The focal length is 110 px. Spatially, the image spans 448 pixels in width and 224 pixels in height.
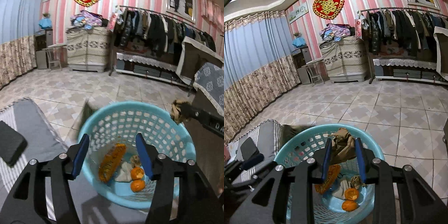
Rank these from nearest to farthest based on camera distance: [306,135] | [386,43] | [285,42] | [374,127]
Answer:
[306,135]
[374,127]
[386,43]
[285,42]

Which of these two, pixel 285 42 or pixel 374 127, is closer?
pixel 374 127

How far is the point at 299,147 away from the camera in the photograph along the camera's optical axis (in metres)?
0.27

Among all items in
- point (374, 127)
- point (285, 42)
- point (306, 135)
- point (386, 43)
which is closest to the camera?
point (306, 135)

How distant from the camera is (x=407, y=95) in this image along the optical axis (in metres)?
1.15

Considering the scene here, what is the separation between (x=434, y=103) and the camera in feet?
2.85

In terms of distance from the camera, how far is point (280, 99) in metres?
2.35

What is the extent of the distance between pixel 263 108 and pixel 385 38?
2944mm

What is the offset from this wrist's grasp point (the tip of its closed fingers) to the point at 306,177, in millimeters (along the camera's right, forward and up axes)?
(-29, -71, -4)

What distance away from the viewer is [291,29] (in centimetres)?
221.2

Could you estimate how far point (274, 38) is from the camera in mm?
1945

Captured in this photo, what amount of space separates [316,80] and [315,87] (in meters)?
0.39

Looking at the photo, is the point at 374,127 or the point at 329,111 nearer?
the point at 374,127

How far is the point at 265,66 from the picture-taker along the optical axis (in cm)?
200.6

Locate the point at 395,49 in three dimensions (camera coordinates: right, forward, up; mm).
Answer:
(1088, 1500, 1183)

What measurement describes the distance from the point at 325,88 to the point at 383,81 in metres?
1.12

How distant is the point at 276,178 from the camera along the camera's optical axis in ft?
0.17

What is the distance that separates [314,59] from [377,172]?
2943 mm

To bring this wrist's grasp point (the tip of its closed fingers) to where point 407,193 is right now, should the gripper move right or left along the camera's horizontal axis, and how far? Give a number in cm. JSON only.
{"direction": "right", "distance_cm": 3.2}

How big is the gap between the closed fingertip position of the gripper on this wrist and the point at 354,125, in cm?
87.4

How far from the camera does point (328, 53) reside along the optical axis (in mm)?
1792

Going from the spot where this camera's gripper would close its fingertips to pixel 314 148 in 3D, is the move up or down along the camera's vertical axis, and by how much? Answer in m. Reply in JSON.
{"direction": "down", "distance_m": 0.069}

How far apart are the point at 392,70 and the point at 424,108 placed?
93.0cm

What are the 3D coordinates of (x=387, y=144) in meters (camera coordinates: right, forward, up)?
(0.383, 0.707, -0.248)

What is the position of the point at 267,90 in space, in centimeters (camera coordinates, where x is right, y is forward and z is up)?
(-170.4, 221.3, 53.1)

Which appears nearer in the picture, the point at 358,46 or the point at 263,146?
the point at 263,146

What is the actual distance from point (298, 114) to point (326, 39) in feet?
4.67
